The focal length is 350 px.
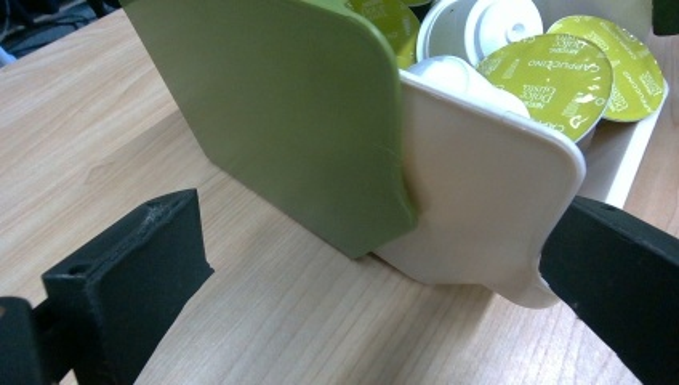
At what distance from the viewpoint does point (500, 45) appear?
0.528 ft

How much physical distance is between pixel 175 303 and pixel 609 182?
0.488ft

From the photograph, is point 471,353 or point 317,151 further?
point 471,353

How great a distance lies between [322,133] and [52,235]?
0.191m

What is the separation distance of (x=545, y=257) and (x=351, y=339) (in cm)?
10.2

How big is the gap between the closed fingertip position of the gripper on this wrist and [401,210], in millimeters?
11

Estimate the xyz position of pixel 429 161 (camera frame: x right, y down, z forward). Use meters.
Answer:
(0.022, -0.008, 0.086)

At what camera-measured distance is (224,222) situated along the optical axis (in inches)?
7.82

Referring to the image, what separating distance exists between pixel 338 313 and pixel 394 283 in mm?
31

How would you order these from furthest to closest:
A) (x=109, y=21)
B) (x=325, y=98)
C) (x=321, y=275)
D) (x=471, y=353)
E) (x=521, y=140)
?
(x=109, y=21)
(x=321, y=275)
(x=471, y=353)
(x=325, y=98)
(x=521, y=140)

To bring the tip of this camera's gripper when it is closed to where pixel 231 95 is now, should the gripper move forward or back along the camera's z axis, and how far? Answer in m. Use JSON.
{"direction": "forward", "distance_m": 0.022}

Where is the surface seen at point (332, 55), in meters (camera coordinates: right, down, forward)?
(-0.002, -0.034, 0.085)

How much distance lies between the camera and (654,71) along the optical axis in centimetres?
15.4

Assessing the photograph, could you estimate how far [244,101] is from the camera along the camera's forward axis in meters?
0.133

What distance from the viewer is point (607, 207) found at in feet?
0.238

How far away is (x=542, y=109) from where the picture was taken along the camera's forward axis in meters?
0.127

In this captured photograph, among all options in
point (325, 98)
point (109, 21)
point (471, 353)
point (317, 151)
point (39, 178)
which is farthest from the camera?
point (109, 21)

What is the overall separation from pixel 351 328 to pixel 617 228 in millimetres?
121

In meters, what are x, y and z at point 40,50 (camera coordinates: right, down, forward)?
(-0.278, -0.132, 0.321)

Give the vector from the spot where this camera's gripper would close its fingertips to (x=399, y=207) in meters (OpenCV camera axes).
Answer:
(0.010, -0.003, 0.000)

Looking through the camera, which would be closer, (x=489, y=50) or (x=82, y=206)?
(x=489, y=50)

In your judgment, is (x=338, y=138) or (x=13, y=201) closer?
(x=338, y=138)

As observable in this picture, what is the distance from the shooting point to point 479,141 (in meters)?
0.073

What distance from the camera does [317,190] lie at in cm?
14.5

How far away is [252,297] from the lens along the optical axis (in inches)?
6.80

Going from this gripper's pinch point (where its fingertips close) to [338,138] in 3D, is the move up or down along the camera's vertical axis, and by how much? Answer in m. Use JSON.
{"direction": "up", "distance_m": 0.024}

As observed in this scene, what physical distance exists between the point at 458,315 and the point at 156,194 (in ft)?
0.608
